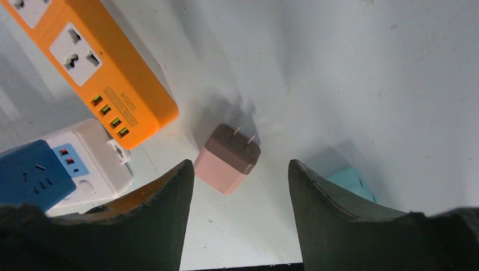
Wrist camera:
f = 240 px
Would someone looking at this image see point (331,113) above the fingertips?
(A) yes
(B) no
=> A
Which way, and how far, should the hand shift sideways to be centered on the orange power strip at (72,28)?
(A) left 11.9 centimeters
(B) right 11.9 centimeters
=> A
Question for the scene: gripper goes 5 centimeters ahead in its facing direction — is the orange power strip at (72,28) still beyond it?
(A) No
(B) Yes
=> B
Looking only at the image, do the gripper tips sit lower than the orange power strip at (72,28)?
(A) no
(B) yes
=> B
